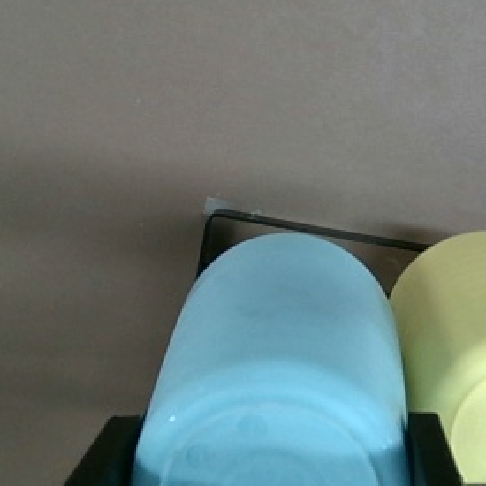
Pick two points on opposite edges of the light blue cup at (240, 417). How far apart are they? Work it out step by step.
Real size ≈ 5.3 cm
Endpoints: (147, 417), (403, 417)
Apparent size = 403 − 147 = 256 px
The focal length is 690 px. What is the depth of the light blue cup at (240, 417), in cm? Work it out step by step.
Depth = focal length × real size / apparent size = 690 × 5.3 / 256 = 14.3 cm
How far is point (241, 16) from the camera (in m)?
0.318
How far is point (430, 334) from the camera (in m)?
0.206
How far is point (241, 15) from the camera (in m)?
0.318
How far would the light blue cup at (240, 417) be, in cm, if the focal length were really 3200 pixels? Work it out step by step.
Depth = focal length × real size / apparent size = 3200 × 5.3 / 256 = 66.2 cm
